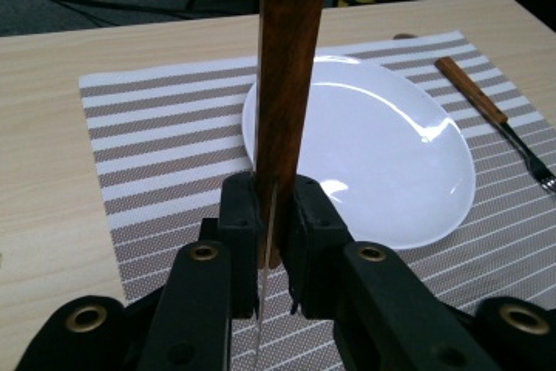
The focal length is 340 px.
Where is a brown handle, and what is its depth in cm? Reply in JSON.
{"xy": [451, 70], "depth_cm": 36.3}
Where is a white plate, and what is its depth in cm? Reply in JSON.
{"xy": [386, 158], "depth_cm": 28.9}
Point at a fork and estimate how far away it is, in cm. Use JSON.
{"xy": [550, 183], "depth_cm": 30.4}
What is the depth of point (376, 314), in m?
0.06
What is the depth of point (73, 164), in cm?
24.8
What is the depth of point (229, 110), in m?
0.30
